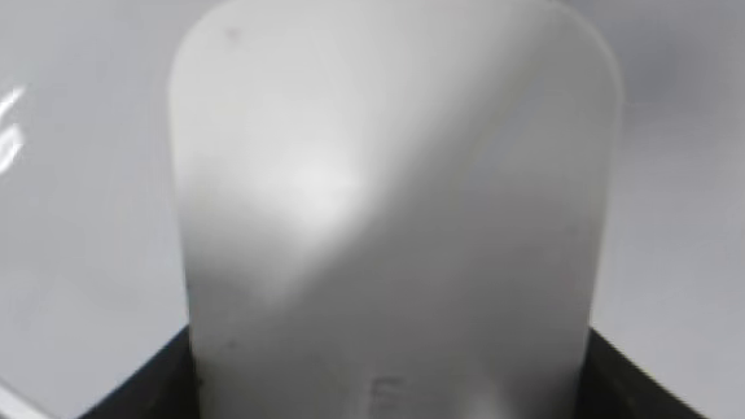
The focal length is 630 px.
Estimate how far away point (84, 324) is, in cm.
26.6
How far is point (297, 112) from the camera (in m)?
0.088
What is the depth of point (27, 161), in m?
0.255
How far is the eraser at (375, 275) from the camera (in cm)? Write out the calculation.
Physical size ≈ 6.1 cm
Endpoints: (185, 275), (595, 275)
Size in pixels = 595 - 185 = 410 px
Depth = focal length × physical size / size in pixels = 630 × 6.1 / 410 = 9.4 cm
